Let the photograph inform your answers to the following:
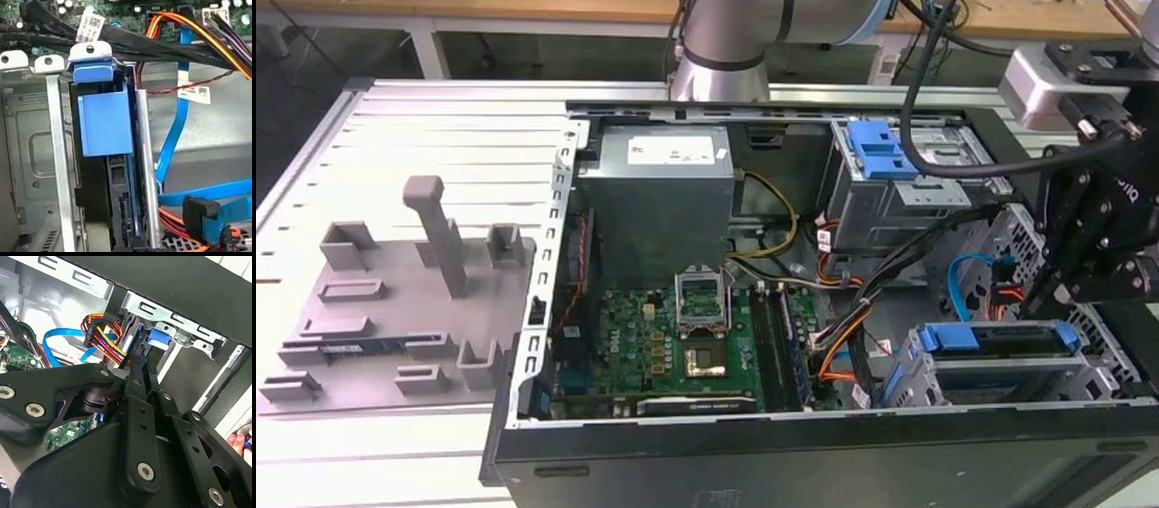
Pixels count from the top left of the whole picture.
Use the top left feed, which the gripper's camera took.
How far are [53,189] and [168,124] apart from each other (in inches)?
4.14

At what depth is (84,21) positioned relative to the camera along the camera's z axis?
239 mm

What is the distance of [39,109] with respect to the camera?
32.6 cm

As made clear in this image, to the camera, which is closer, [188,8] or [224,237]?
[224,237]

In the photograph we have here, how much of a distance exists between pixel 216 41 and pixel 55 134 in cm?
13.3

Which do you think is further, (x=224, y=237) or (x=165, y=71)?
(x=165, y=71)

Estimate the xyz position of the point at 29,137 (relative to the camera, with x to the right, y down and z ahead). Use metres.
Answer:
(-0.076, 0.009, 0.327)

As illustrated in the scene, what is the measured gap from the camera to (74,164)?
18.2cm

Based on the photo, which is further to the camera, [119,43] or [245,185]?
[119,43]

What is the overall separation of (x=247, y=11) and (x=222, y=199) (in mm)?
153

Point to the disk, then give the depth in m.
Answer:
(116, 199), 0.184 m

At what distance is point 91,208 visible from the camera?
184mm

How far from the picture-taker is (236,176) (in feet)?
1.117

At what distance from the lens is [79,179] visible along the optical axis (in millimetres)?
182

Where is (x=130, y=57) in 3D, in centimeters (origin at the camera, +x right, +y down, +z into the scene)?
(0.3, -4.2, 25.4)

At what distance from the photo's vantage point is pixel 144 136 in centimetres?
18.8

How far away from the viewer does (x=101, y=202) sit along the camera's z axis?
0.602 ft

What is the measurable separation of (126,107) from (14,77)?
0.182ft
